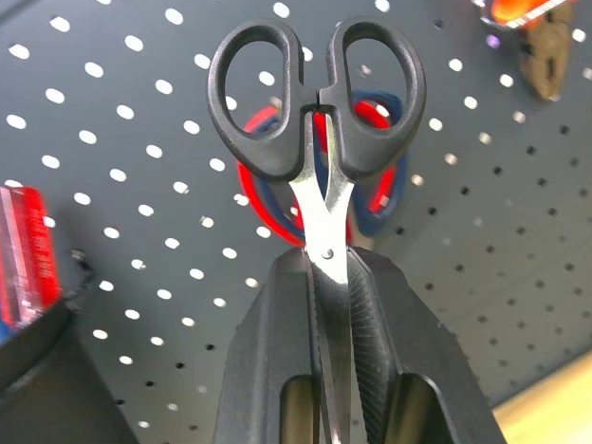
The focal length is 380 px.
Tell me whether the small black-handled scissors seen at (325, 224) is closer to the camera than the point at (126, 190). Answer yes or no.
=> yes
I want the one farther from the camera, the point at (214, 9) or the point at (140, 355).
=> the point at (140, 355)
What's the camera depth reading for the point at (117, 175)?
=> 198 mm
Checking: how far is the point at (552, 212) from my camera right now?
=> 245 mm
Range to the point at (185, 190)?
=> 204 mm
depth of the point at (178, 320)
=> 230 mm
